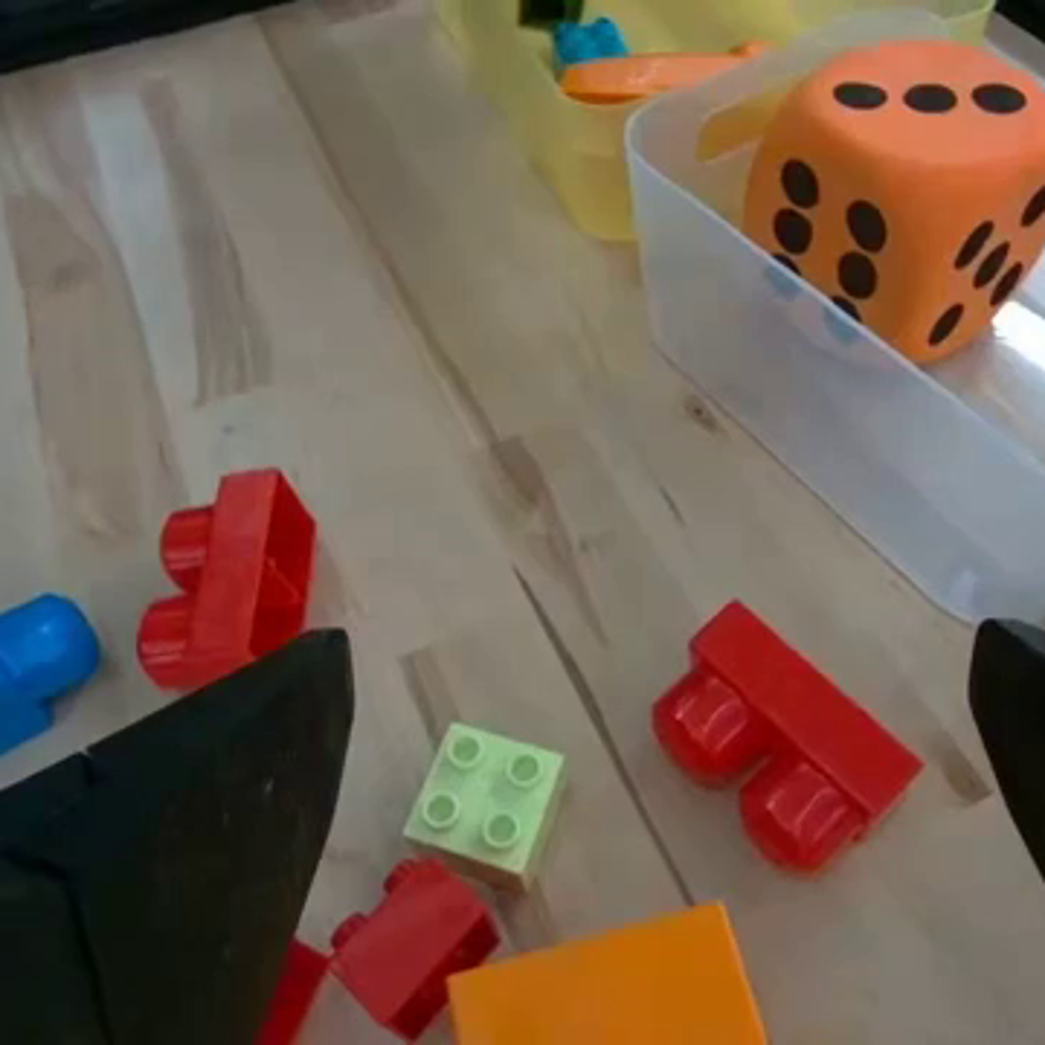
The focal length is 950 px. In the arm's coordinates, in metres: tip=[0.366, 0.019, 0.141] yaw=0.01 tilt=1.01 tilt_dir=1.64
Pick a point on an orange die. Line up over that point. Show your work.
Orange die: pixel (907, 184)
Where the gripper would land: (691, 934)
Gap right in the picture ≈ 0.074 m
Gap up in the picture ≈ 0.194 m
Picture right, in the arm's axes = (cos(yaw), sin(yaw)) = (cos(0.01), sin(0.01)) = (1.000, 0.010)
Picture up, in the arm's axes = (-sin(yaw), cos(yaw)) = (-0.010, 1.000)
Move = gap right × picture right + gap up × picture up = 0.074 × (1.000, 0.010) + 0.194 × (-0.010, 1.000) = (0.072, 0.195) m
Goal = tip + move = (0.366, 0.019) + (0.072, 0.195) = (0.438, 0.214) m
Length of the move = √(0.072² + 0.195²) = 0.208 m
Lined up before moving (within 0.02 m)? 0.208 ≥ 0.02, so no
